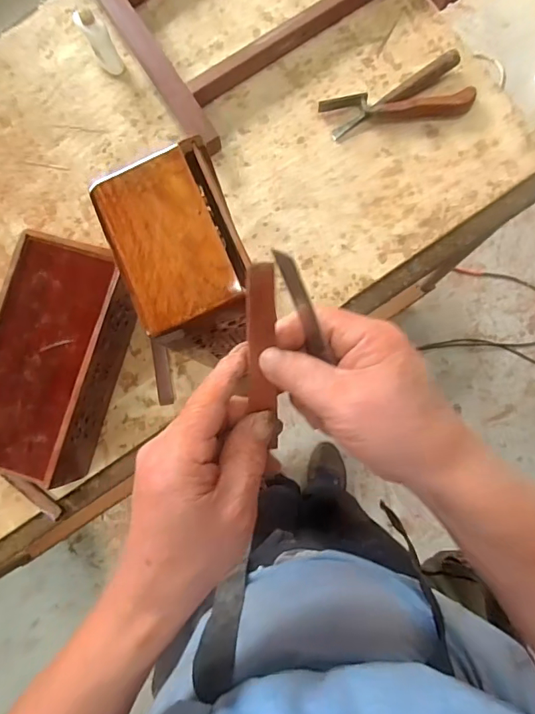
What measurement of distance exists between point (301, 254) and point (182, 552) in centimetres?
42.5

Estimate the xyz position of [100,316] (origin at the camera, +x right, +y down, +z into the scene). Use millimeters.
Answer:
(-181, -44, 500)

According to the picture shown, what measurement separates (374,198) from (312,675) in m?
0.512

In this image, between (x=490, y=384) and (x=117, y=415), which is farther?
(x=490, y=384)

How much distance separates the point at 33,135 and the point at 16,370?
0.352 meters

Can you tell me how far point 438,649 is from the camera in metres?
0.339

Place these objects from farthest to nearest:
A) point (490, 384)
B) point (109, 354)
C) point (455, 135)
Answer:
point (490, 384) > point (455, 135) > point (109, 354)

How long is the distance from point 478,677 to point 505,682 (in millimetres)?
27

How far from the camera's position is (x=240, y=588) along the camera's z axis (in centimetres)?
41.7

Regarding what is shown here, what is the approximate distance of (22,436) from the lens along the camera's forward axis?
49.4cm

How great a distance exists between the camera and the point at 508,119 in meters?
0.602

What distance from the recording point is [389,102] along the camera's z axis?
594mm

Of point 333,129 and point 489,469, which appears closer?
point 489,469

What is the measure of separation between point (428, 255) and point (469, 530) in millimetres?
422

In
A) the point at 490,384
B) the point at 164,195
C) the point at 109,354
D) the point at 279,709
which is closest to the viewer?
the point at 279,709

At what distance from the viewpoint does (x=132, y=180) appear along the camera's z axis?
13.10 inches

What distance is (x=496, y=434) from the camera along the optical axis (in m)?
1.299

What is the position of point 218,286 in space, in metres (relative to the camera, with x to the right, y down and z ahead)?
(-0.034, -0.048, 0.321)

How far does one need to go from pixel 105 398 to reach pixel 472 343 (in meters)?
1.058

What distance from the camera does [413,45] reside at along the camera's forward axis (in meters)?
0.617

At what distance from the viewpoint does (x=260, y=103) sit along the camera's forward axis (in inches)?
24.48

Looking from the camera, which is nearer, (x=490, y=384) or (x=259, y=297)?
(x=259, y=297)

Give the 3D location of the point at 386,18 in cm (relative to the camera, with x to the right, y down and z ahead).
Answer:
(15.4, -44.2, 62.3)
